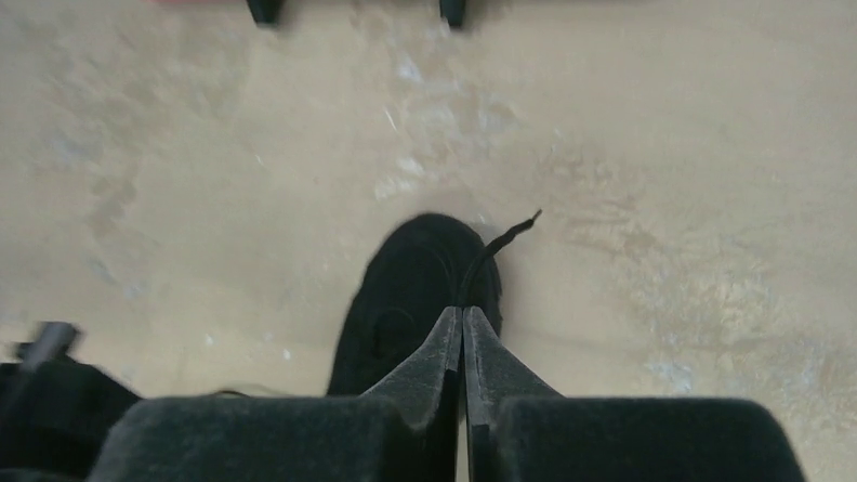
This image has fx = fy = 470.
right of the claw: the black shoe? No
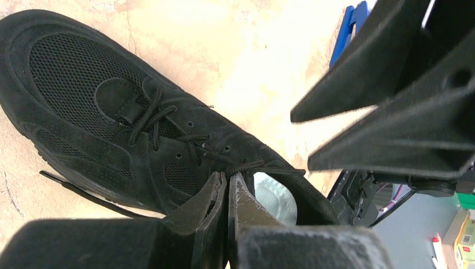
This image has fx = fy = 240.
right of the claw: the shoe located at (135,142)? No
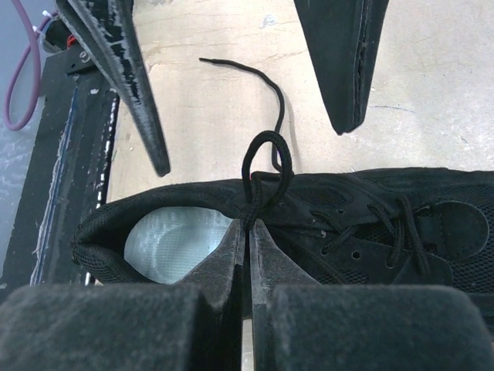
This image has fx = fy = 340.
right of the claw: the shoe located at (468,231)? Yes
